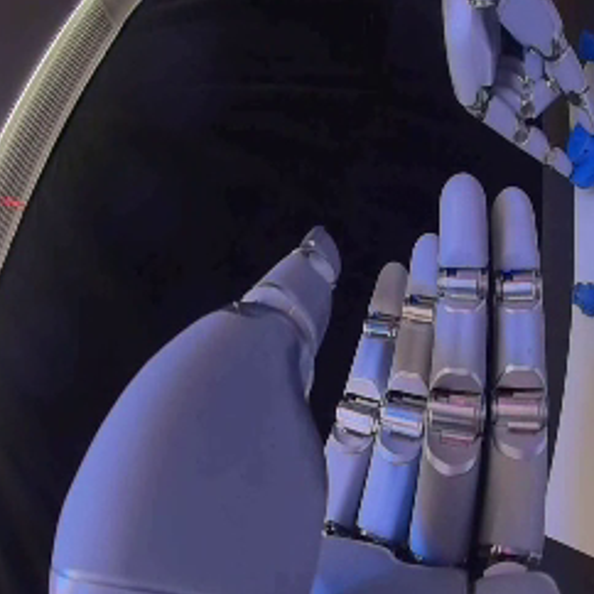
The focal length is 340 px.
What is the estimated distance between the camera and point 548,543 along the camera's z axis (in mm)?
179

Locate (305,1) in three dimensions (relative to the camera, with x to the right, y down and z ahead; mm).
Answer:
(30, -748, 908)

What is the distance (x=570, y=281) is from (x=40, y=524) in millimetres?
1251

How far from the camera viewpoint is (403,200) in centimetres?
66.3

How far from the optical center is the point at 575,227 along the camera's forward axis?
0.265 meters

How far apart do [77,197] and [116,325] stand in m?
0.481

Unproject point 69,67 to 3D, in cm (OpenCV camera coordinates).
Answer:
(-95.8, -81.8, 111.9)

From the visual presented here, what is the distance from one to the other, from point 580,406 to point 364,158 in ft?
1.974

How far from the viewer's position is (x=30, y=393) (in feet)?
2.751

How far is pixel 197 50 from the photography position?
988mm

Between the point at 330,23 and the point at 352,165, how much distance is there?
1.395 ft

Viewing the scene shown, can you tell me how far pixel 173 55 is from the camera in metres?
1.026

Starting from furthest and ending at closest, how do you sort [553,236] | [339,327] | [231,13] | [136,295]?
1. [231,13]
2. [136,295]
3. [339,327]
4. [553,236]

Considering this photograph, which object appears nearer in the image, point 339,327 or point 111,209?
point 339,327

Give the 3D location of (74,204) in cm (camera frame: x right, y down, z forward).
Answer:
(-75.6, -27.0, 98.1)

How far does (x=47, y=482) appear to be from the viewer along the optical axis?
0.740 meters

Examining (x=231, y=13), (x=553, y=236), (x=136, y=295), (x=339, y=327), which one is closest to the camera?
(x=553, y=236)

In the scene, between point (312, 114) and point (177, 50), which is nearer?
point (312, 114)

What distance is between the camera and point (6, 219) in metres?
1.026

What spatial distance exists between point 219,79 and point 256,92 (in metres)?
0.149

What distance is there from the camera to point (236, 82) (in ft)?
2.912

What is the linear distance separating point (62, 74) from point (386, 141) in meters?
1.343
